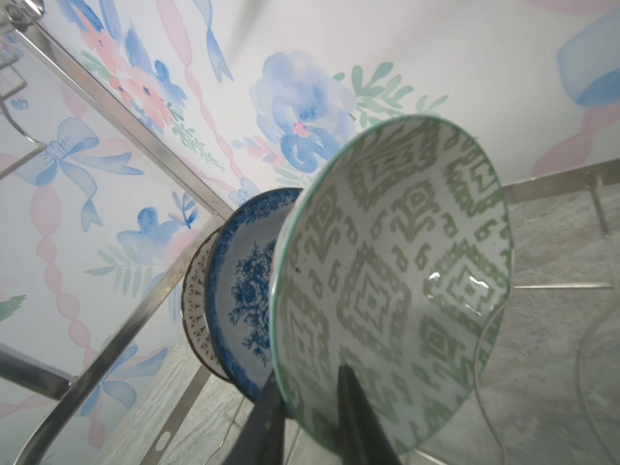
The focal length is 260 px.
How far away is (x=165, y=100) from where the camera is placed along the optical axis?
454 millimetres

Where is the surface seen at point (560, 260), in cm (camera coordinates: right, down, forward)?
(16.1, 1.7, 16.4)

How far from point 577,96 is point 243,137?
1.227ft

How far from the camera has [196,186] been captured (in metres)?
0.236

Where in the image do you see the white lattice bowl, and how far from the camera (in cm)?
(195, 307), 16.9 cm

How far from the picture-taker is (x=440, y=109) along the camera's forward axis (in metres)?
0.226

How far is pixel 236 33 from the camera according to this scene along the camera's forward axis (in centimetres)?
28.2

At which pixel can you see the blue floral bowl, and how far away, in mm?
(241, 289), 159 mm

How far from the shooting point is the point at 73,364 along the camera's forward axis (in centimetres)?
49.4

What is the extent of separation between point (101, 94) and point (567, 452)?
35.1 cm

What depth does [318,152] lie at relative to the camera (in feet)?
1.127

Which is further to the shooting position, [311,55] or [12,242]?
[12,242]

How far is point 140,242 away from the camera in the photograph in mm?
571

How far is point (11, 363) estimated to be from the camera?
16.3 centimetres

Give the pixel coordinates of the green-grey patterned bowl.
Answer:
(394, 273)

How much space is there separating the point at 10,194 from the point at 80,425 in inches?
16.22

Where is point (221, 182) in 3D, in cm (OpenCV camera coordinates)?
(-19.5, -10.2, 57.6)

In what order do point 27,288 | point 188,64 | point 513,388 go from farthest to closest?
point 27,288 > point 188,64 > point 513,388

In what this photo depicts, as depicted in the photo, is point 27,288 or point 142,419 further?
point 27,288
